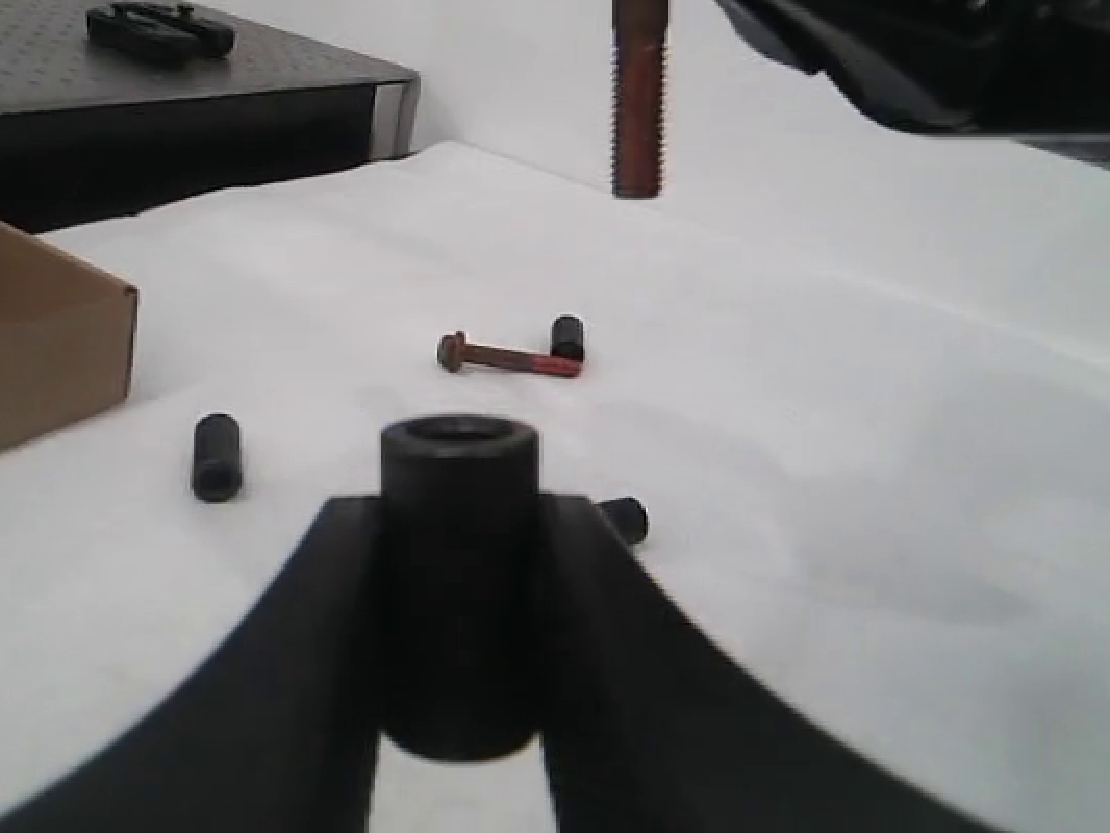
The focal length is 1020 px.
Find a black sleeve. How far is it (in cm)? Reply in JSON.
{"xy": [455, 582], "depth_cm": 10.5}
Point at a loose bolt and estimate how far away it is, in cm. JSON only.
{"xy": [507, 355], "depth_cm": 51.6}
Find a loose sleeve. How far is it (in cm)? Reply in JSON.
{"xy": [567, 338], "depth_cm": 53.5}
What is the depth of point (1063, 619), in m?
0.40
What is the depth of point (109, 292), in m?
0.41
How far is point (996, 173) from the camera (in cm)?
71.5
